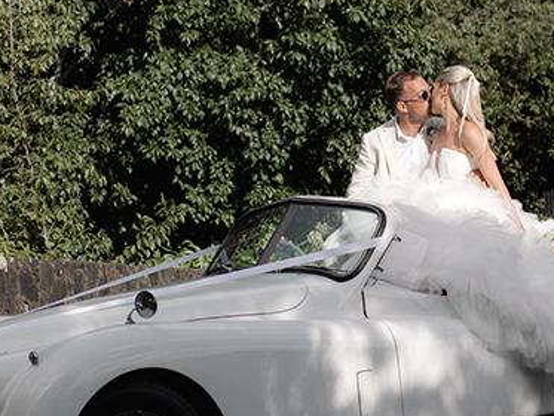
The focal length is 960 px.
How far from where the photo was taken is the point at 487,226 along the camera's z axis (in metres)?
5.79

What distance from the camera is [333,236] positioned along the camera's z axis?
561 centimetres

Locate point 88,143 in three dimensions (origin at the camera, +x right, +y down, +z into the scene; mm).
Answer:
(-2890, -988, 15090)

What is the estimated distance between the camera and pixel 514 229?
5.88 meters

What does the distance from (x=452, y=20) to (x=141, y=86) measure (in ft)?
36.2

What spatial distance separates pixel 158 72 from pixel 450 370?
1043cm

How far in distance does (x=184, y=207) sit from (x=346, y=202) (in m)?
9.60

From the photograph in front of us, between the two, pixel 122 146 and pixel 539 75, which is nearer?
pixel 122 146

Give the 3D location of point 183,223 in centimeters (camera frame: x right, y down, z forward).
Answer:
(-154, 26, 1610)

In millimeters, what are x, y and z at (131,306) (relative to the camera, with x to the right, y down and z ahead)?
(-762, 520, 5109)

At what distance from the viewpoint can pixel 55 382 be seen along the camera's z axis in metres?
4.22

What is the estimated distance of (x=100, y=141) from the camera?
15.2 m

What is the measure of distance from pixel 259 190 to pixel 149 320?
10459mm

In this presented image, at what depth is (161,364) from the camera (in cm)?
444

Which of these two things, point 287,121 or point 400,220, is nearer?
point 400,220

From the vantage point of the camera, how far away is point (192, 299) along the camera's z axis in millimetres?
5027

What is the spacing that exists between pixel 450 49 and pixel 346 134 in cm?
680

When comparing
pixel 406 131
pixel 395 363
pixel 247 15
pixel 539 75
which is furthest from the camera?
pixel 539 75

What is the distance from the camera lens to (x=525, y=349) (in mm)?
5412

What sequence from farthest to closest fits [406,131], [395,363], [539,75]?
[539,75] > [406,131] > [395,363]

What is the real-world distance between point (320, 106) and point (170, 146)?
2.53 meters

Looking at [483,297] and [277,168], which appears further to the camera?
[277,168]

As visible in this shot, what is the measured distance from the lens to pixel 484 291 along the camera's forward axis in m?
5.43
